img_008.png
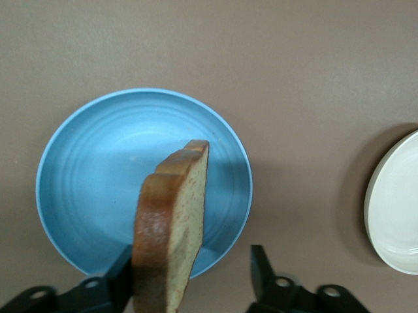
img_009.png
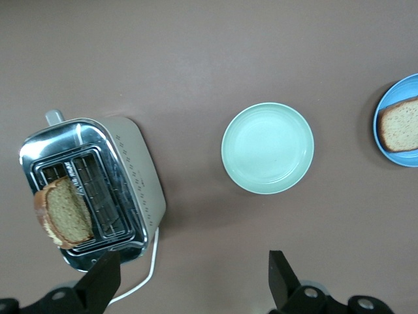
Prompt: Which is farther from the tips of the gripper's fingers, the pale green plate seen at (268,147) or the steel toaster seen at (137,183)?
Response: The pale green plate.

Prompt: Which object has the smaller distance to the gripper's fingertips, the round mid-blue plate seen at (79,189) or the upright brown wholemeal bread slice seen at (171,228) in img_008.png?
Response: The upright brown wholemeal bread slice.

